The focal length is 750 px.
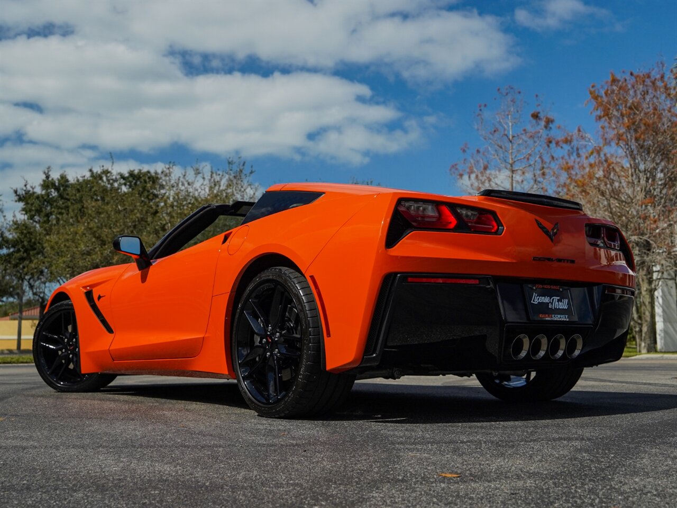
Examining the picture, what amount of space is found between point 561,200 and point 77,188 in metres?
42.1

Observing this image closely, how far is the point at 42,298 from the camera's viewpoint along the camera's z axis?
122ft

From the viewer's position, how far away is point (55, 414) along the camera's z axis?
4484 mm

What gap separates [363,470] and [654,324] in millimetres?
32609

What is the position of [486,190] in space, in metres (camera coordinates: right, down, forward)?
(0.83, -0.36, 4.18)

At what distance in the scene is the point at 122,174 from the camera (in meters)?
45.9

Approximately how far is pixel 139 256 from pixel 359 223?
2445mm

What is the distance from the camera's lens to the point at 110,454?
3039 mm

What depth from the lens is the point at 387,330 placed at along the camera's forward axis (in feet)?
11.9

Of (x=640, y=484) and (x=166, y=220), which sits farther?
(x=166, y=220)

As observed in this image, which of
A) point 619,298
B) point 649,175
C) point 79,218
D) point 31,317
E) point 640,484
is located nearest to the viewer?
point 640,484

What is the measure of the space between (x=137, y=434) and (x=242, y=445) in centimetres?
64

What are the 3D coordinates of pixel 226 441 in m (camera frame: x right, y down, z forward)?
(-0.50, 0.84, 3.35)

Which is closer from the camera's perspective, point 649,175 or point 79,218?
point 649,175

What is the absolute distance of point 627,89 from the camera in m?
26.0

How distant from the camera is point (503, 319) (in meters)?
3.78

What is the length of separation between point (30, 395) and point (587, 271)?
434 cm

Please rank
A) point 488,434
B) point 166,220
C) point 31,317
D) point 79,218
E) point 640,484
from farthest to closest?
point 31,317 → point 79,218 → point 166,220 → point 488,434 → point 640,484

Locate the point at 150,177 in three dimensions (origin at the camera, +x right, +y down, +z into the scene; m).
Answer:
(-11.59, -4.74, 46.12)

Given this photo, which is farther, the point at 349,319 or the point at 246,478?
the point at 349,319

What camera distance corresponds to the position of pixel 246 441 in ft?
10.9

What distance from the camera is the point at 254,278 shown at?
14.3 ft

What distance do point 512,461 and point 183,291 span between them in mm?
2783
